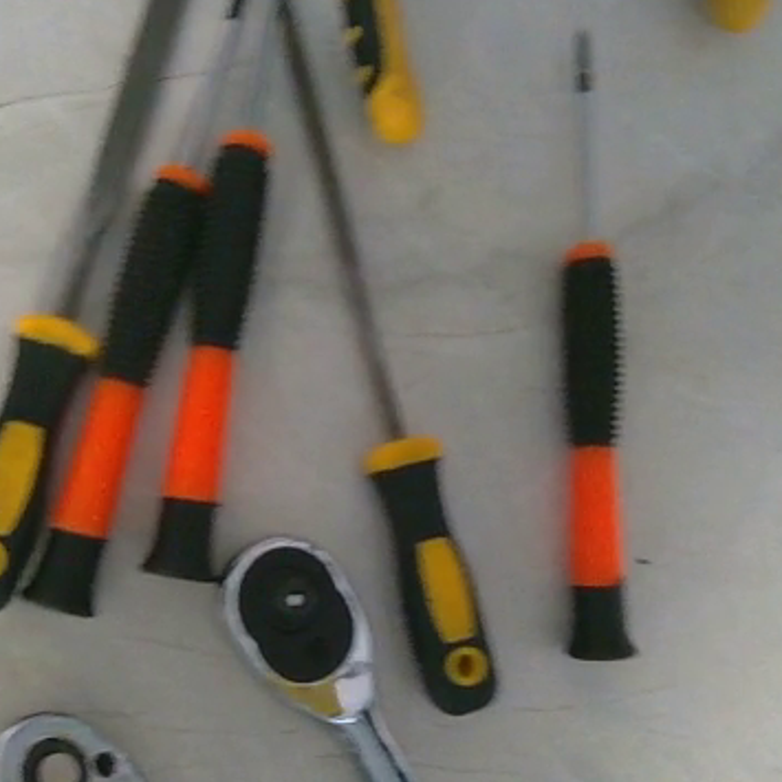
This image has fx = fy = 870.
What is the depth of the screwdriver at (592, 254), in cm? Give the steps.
Physical size ≈ 14.8 cm
Edges: (588, 34), (601, 659)
Size in the image = √((601 − 588)² + (659 − 34)²) = 625 px
Depth = focal length × physical size / size in the image = 870 × 14.8 / 625 = 20.6 cm
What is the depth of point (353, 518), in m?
0.196
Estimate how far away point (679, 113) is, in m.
0.209
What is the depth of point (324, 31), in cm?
19.3
